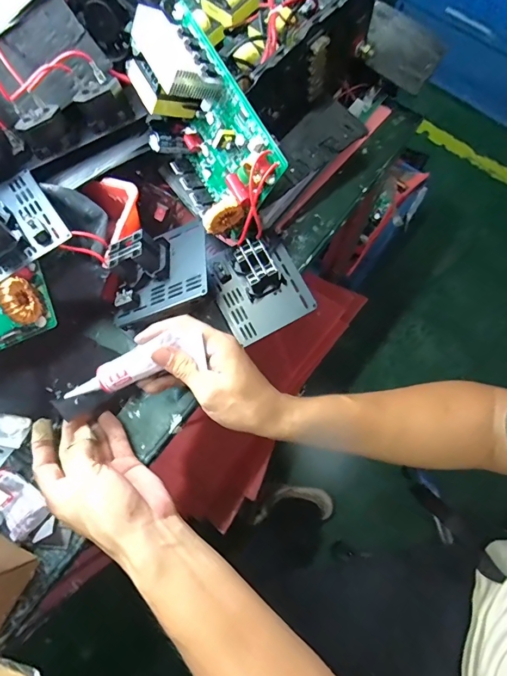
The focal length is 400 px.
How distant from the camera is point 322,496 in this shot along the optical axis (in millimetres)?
976

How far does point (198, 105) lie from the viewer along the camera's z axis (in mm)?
364

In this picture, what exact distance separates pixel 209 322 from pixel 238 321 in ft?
0.107

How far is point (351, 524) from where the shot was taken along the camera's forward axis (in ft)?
3.419

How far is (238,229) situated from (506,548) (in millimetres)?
499

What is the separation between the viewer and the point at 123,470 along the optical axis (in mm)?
350

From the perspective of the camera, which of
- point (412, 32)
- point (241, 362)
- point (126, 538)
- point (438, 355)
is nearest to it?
point (126, 538)

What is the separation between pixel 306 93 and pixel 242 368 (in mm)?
285

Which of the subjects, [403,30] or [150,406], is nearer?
[150,406]

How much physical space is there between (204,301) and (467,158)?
4.358 feet

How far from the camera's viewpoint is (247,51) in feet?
1.300

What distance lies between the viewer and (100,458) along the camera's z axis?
358mm

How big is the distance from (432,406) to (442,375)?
2.949 ft

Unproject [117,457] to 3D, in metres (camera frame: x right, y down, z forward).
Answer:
(-0.122, 0.108, 0.363)

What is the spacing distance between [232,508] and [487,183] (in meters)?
1.306

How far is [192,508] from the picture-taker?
2.650 feet

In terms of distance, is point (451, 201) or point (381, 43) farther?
point (451, 201)

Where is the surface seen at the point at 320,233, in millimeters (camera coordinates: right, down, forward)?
(73, -115, 440)

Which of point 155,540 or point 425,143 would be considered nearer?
point 155,540

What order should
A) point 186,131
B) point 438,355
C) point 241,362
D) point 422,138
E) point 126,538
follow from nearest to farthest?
point 126,538 → point 241,362 → point 186,131 → point 438,355 → point 422,138

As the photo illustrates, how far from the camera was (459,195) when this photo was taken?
1.366 meters

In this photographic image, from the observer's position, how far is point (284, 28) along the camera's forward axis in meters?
0.393

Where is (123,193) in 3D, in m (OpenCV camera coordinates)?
(-0.127, -0.140, 0.391)
